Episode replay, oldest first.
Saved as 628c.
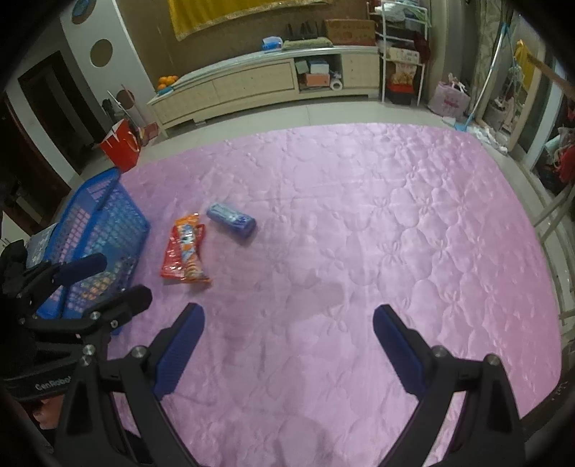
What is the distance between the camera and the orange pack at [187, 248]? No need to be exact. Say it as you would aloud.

two hundred sixty-nine millimetres

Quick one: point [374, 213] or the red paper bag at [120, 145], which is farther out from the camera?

the red paper bag at [120, 145]

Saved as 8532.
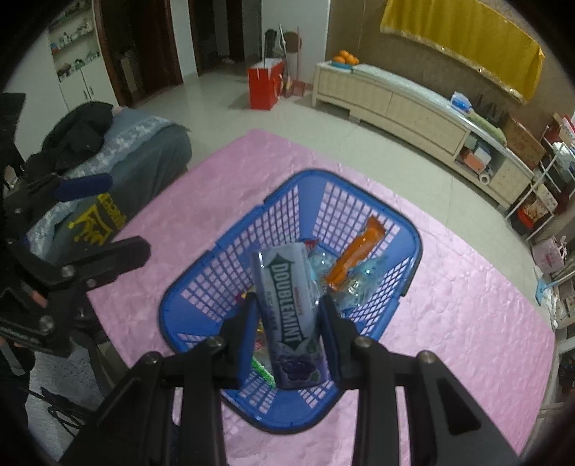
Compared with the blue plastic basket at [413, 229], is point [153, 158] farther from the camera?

yes

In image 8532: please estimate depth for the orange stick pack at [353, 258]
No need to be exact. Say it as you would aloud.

two hundred sixty millimetres

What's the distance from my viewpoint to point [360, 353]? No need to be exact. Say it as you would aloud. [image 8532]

sixty-nine millimetres

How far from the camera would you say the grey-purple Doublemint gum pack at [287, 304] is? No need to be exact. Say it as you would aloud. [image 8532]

ninety-five millimetres

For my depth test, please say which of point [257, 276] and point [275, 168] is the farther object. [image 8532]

point [275, 168]

